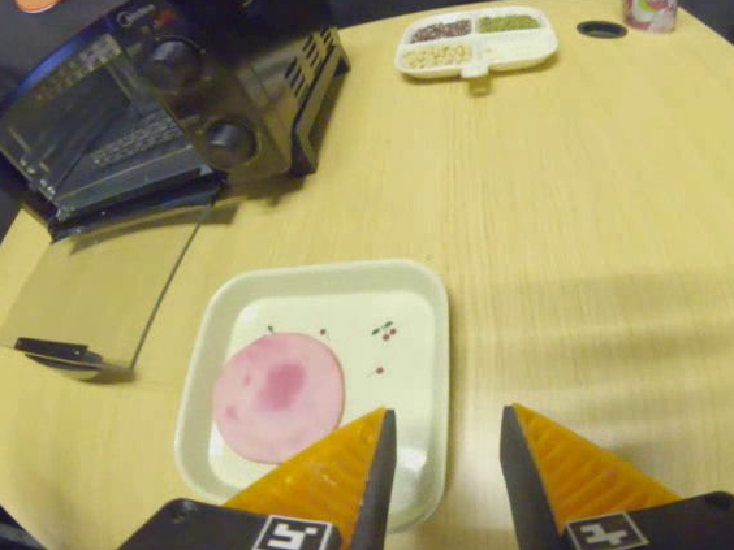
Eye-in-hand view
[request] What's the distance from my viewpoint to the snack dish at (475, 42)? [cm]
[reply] Maybe 33 cm.
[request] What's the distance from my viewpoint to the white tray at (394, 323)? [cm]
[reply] Maybe 21 cm.
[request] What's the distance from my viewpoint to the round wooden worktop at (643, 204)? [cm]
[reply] Maybe 20 cm.
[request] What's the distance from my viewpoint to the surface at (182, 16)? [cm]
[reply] Maybe 18 cm.
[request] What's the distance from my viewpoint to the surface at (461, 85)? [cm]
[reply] Maybe 32 cm.
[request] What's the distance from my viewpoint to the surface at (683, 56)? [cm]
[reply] Maybe 26 cm.
